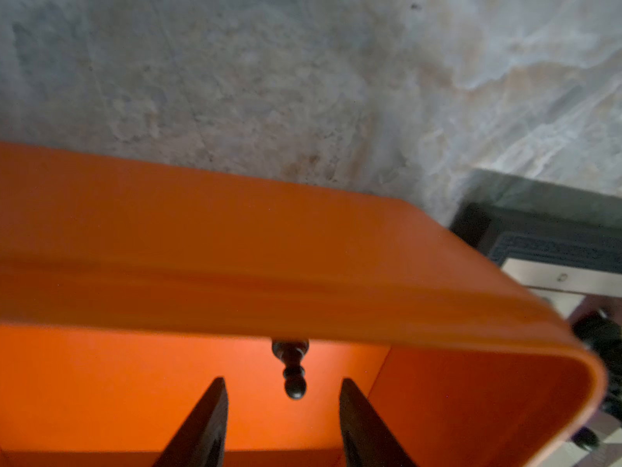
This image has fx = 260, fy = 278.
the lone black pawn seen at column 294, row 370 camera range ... 9.8 cm
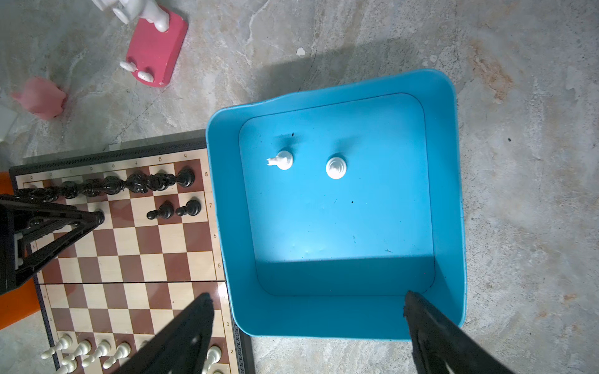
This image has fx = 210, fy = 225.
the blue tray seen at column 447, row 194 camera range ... 16.3 cm
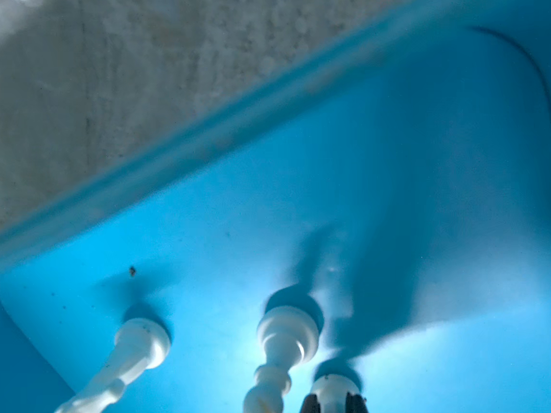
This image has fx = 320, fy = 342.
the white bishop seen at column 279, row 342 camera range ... 9.3 cm
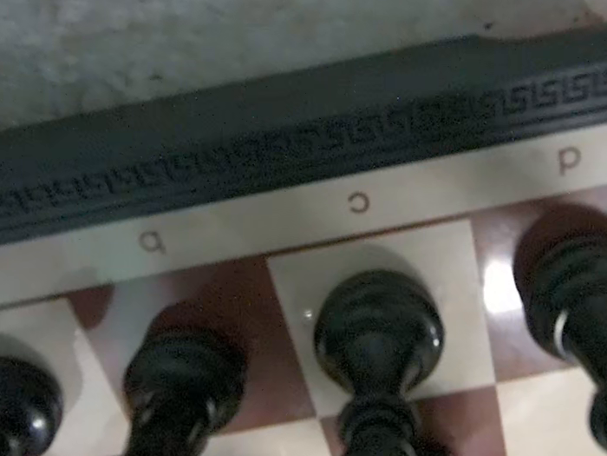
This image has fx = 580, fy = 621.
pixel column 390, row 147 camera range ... 8.1 cm
